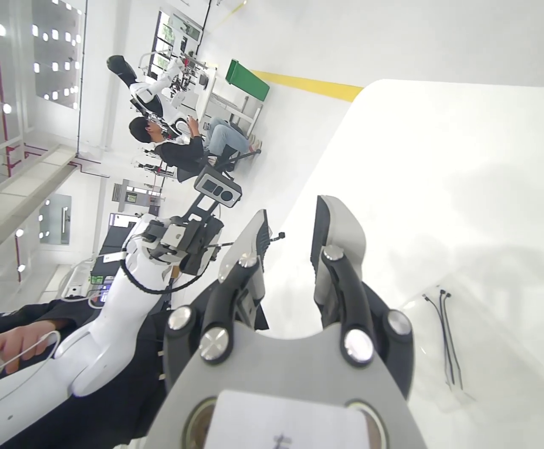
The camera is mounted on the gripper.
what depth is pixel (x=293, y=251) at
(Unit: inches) I'd estimate 17.8 inches.
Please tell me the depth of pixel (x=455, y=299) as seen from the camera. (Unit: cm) That's 22.0 centimeters.
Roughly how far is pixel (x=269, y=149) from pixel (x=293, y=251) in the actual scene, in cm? Best guess: 179.7 centimeters.
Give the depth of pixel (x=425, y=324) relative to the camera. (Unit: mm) Roughly 236 millimeters.
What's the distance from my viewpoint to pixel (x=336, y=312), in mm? That's 72 millimeters.
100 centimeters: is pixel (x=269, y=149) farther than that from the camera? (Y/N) Y
